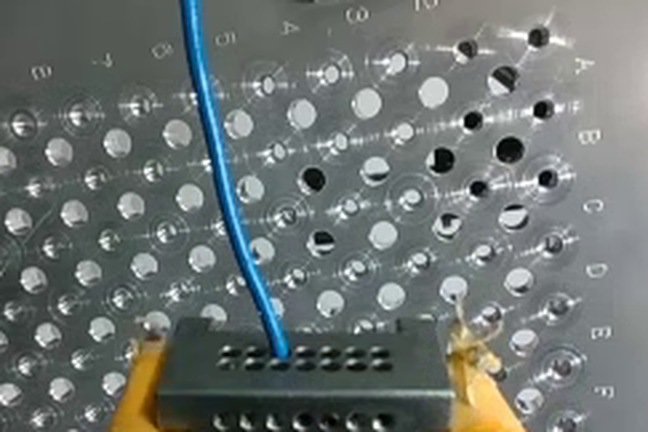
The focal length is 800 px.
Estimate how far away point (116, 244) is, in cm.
26.8
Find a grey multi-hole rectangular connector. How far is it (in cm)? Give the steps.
Location: (356, 396)
Opposite edges: (161, 386), (449, 386)
Size in pixels = 449 - 161 = 288 px
True size ≈ 4.2 cm
Distance = focal length * true size / size in pixels = 800 * 4.2 / 288 = 11.7 cm
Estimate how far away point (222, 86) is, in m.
0.246
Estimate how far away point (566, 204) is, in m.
0.241
